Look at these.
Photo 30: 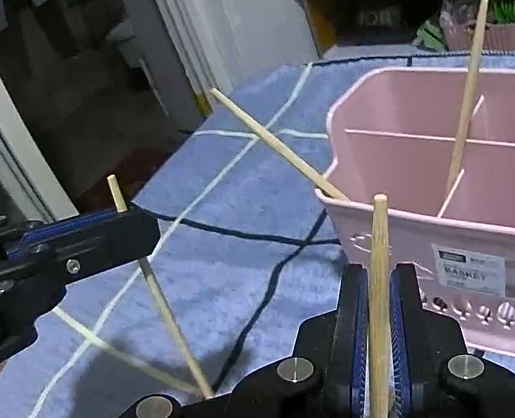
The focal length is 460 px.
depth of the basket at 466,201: 23 centimetres
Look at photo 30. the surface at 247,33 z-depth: 124 centimetres
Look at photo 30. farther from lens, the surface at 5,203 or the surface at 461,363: the surface at 5,203
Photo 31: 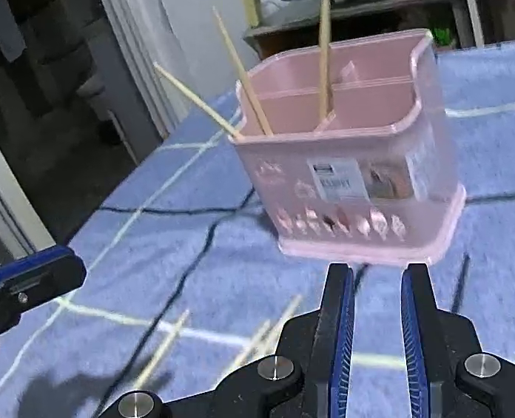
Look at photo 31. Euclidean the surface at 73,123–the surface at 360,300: 369 centimetres
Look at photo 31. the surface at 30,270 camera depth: 21 centimetres
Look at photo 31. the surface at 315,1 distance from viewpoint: 143 centimetres
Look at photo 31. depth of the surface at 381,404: 23 centimetres
